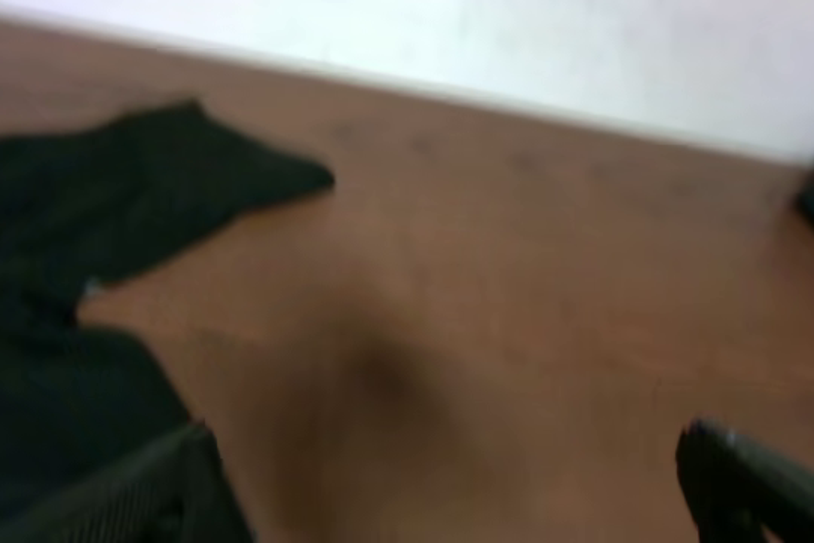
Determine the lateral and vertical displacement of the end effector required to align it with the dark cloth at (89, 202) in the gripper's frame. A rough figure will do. left: 27 centimetres and down: 4 centimetres
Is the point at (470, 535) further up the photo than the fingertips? no
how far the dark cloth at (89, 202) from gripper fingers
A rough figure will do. about 39 centimetres
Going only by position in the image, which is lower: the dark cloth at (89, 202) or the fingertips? the fingertips
